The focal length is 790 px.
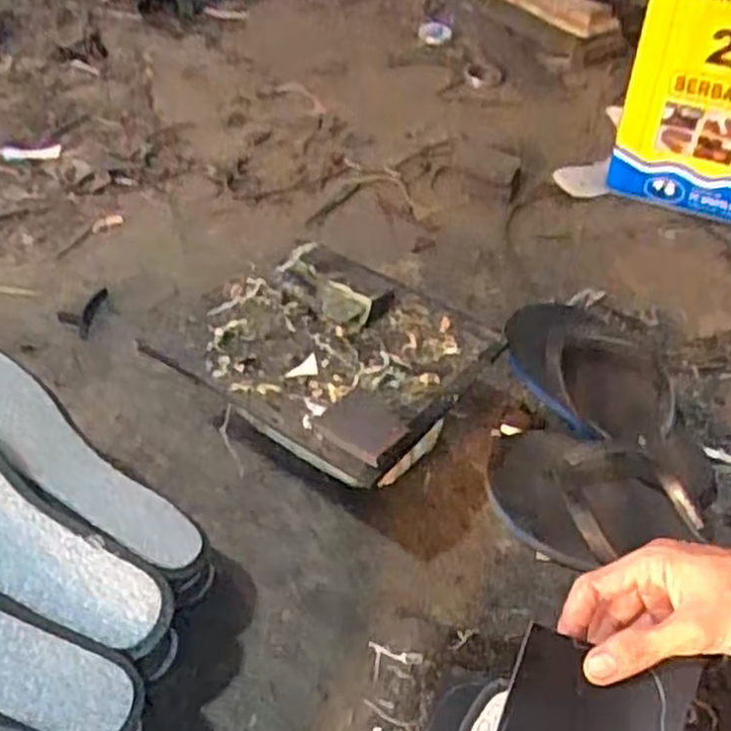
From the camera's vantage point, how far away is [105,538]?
50.6cm

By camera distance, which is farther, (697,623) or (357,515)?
(357,515)

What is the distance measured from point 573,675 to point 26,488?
0.350 metres

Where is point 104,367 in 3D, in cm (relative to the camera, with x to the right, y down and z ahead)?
(-24.2, 1.2, 78.6)

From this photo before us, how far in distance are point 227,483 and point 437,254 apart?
1.157ft

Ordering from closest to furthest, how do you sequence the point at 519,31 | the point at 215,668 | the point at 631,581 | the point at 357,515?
the point at 631,581, the point at 215,668, the point at 357,515, the point at 519,31

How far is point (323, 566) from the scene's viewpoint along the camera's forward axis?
0.608 metres

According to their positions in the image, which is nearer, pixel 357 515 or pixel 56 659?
pixel 56 659

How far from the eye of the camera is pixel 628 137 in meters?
0.981

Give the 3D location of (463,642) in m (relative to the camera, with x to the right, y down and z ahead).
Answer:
(0.067, 0.190, 0.508)

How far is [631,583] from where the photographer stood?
43.5cm

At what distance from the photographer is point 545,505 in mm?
628

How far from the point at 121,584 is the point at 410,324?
299 mm

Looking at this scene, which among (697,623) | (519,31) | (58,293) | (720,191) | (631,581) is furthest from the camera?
(519,31)

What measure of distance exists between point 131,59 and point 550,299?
2.120 feet

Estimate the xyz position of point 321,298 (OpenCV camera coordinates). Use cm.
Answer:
(-3.2, -4.6, 66.1)

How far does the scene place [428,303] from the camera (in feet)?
2.214

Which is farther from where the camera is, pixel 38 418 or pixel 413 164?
pixel 413 164

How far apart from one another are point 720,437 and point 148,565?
511 mm

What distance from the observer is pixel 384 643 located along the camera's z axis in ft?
1.676

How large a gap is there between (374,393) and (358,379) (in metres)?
0.021

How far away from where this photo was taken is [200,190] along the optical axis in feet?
3.208

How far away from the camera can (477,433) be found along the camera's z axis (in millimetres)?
714
